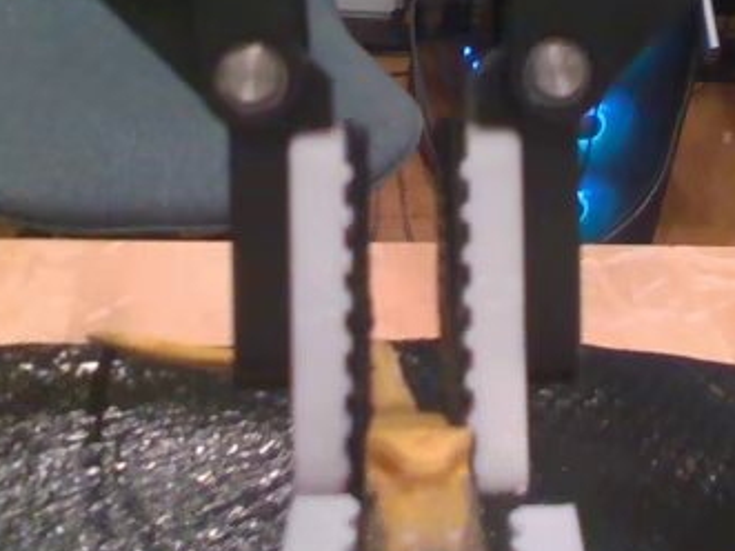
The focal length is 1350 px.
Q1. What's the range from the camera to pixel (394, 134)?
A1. 1330 millimetres

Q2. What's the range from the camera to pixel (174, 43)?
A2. 141 millimetres

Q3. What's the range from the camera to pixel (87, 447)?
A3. 512 millimetres

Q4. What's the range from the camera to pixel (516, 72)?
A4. 140 millimetres

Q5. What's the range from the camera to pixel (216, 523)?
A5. 490 millimetres

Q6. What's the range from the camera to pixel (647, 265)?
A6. 769 millimetres

